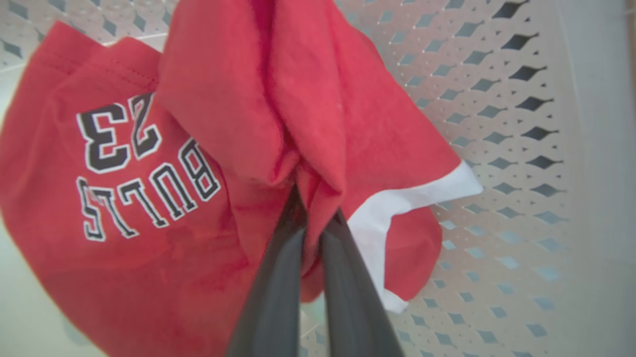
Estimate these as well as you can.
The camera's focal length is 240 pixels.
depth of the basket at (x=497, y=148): 10.1 cm.
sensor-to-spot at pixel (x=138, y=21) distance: 10.7 cm.
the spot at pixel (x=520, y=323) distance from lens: 10.0 cm.
